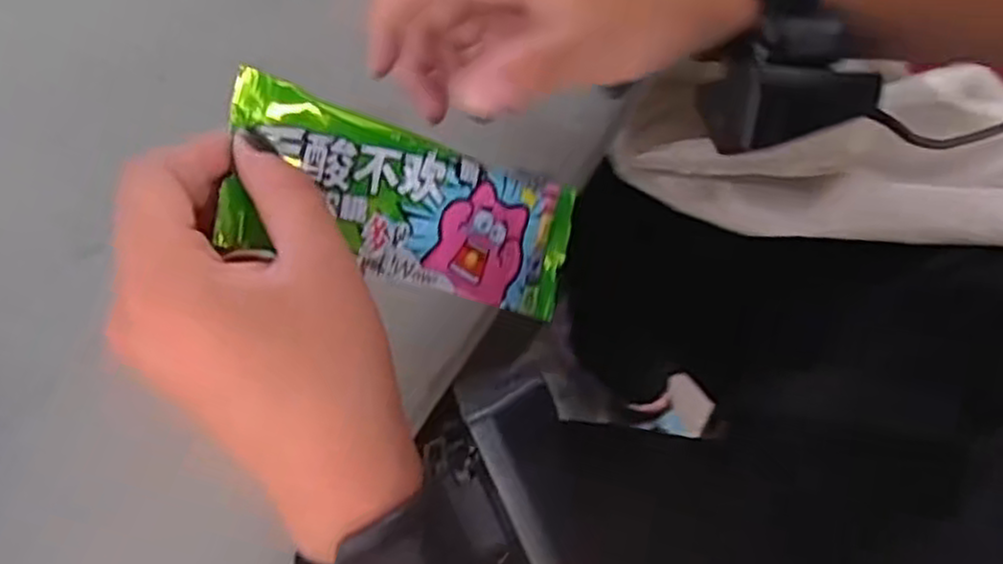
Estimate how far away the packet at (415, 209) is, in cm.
28.8
